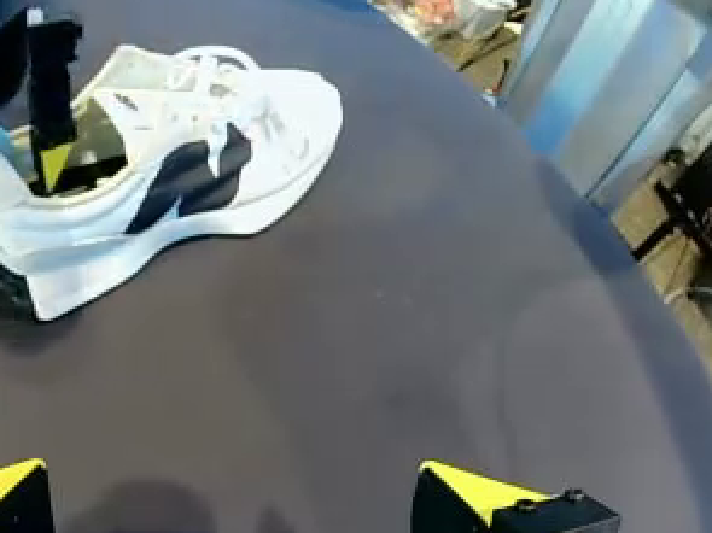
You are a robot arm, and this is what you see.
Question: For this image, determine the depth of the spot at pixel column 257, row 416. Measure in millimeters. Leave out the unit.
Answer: 288

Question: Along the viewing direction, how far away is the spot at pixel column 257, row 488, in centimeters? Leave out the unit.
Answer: 26.4

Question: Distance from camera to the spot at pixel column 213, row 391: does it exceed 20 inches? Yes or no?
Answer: No.

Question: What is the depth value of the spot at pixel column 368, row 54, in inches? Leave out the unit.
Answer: 21.3

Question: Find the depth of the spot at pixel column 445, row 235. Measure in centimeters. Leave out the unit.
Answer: 41.5

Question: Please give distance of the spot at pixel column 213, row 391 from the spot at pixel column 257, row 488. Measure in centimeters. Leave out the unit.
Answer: 6.4

